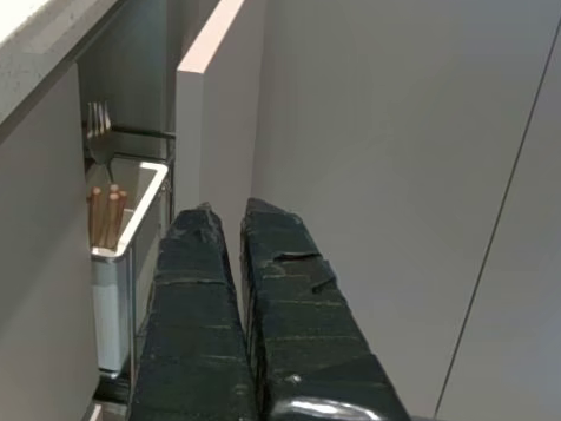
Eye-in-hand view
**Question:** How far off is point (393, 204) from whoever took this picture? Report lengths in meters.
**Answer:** 0.979 m

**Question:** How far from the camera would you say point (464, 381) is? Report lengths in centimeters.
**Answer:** 112.0 cm

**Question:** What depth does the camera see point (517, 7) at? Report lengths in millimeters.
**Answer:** 837 mm

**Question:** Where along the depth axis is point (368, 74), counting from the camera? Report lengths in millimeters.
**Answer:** 893 mm

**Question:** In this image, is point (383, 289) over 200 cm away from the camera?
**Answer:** No

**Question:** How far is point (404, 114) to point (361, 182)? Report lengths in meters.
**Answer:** 0.101 m

